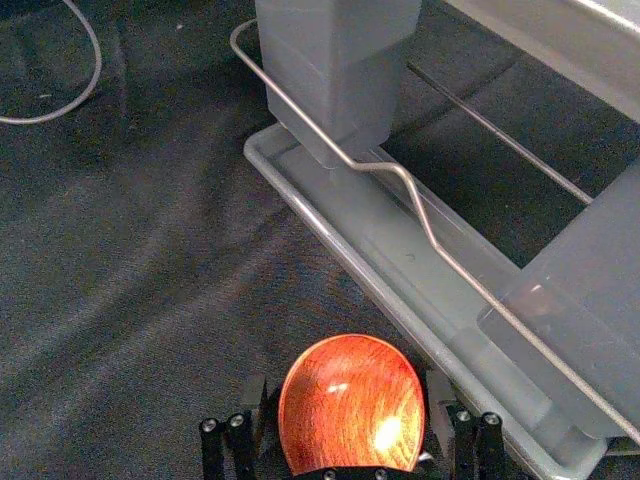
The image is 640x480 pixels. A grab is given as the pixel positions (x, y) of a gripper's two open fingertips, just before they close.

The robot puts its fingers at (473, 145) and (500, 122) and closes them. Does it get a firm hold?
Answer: Yes

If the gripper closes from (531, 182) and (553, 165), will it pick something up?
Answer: Yes

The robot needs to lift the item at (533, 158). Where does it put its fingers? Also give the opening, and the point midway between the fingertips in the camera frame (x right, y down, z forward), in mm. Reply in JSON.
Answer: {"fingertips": [[481, 157], [516, 125]], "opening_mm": 45, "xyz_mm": [122, -68, 265]}

